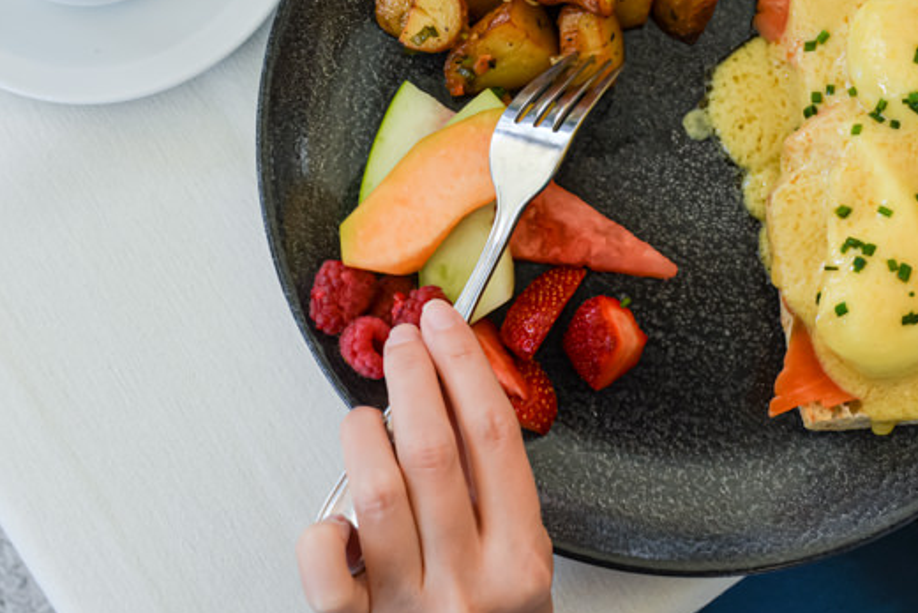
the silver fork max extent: 7.1 inches
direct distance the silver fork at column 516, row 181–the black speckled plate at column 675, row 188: 2.5 inches
